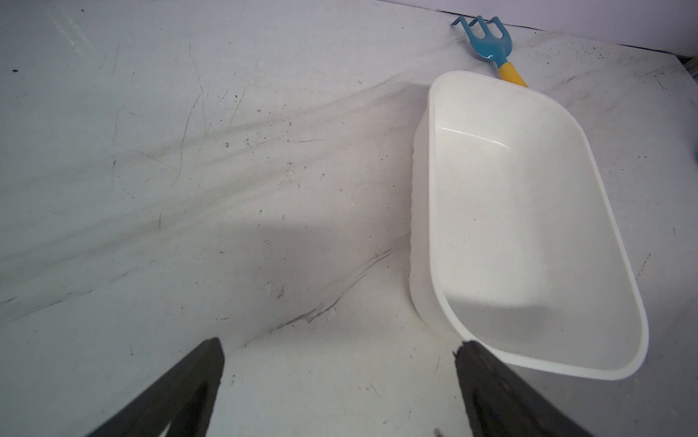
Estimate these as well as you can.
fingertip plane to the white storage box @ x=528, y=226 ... 0.169 meters
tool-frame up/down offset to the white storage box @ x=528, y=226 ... down 0.042 meters
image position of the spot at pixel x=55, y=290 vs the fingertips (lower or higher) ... higher
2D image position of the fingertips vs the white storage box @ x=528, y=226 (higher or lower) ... lower
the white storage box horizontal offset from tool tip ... right 0.201 meters
